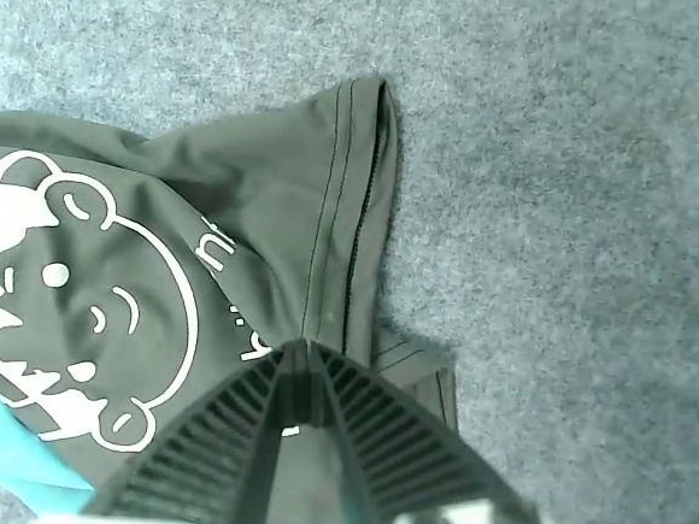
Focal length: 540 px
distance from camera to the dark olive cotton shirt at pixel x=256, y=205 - 24.1cm
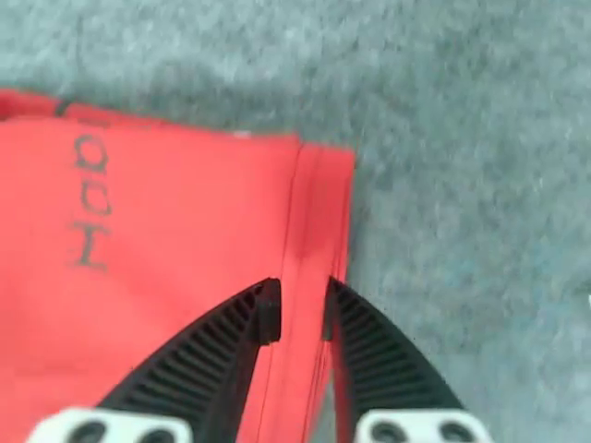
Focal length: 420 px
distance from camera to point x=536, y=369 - 18.6cm
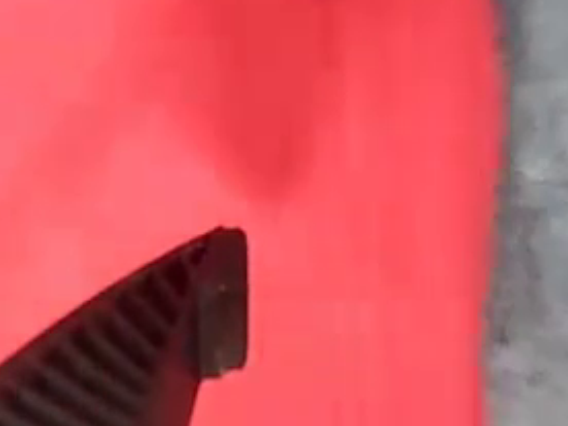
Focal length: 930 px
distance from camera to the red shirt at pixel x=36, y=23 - 13.6cm
